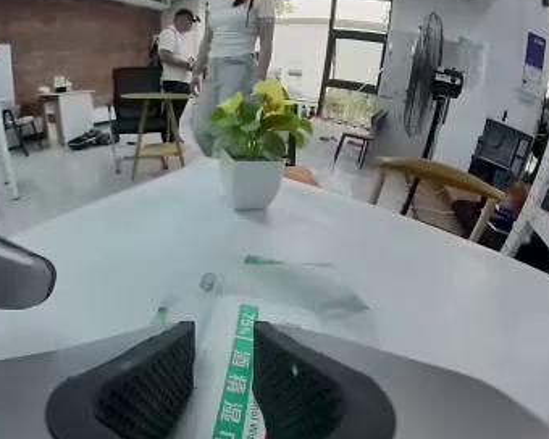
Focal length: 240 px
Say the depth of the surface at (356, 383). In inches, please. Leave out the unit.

2.6

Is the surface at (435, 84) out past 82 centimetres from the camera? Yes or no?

Yes

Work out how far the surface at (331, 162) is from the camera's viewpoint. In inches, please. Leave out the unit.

128.4

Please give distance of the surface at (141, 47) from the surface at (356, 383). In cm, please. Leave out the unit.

599.0

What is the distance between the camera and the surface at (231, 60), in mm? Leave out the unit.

1228

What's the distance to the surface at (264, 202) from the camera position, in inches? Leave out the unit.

12.2

